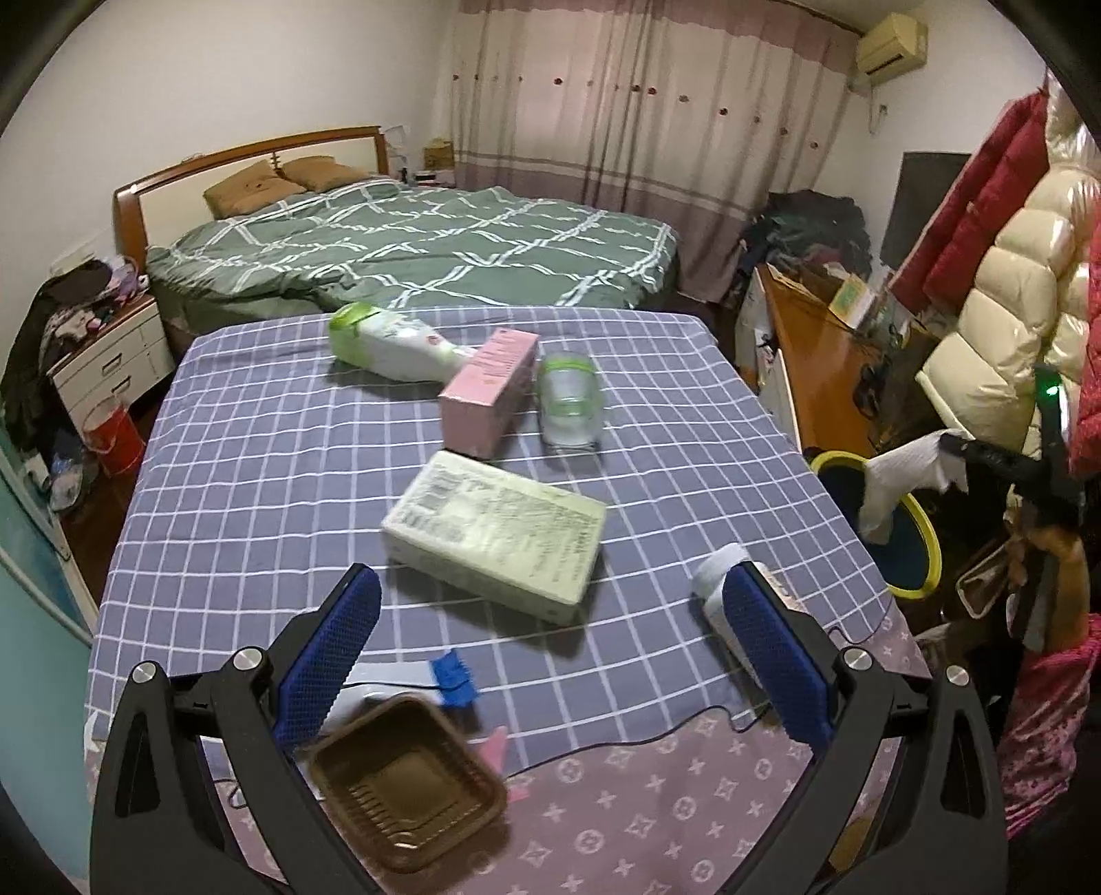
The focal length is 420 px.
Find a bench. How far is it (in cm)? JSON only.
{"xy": [276, 441], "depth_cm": 29.6}
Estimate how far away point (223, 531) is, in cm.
22.8
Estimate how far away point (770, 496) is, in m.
0.32
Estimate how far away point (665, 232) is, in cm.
180.1
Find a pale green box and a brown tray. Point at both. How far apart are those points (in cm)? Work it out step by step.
Pale green box: at (496, 538), depth ≈ 22.7 cm
Brown tray: at (407, 778), depth ≈ 14.8 cm
Gap across the image ≈ 11.4 cm
Depth gap = 22.7 - 14.8 = 7.9 cm
Straight-line distance = √(gap across the image² + depth gap²) = √(11.4² + 7.9²) = 13.9 cm
